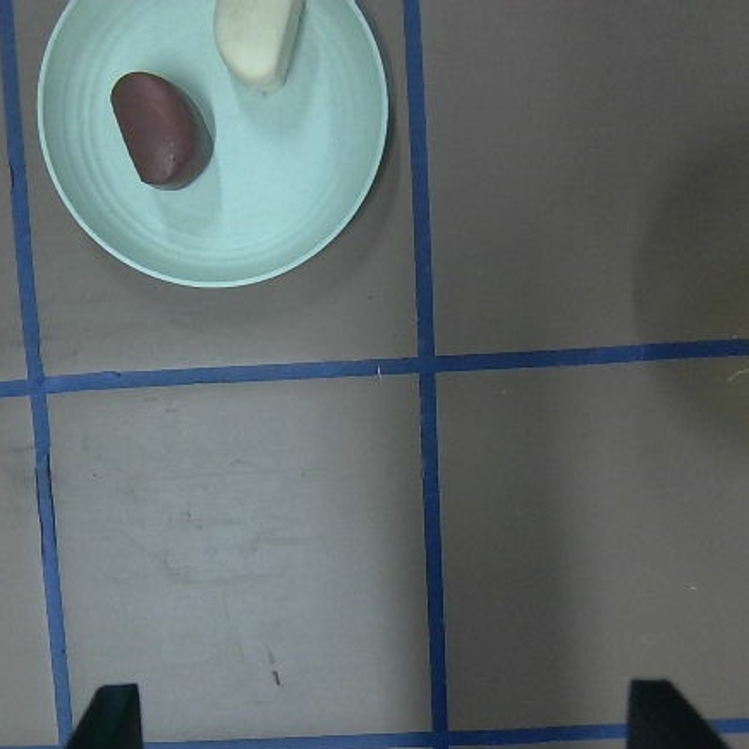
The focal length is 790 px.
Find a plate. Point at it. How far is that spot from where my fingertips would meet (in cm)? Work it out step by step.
Where the fingertips would meet: at (378, 700), depth ≈ 16.0 cm
Plate: at (280, 191), depth ≈ 47.4 cm
Ahead = object depth - fingertip depth = 47.4 - 16.0 = 31.4 cm
Right of the fingertips ≈ -3.5 cm
Down from the fingertips ≈ -18.9 cm
Straight-line distance = √(ahead² + right² + down²) = √(31.4² + (-3.5)² + (-18.9)²) = 36.8 cm
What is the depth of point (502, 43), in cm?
46.7
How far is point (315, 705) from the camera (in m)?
0.51
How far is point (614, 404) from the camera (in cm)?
48.5
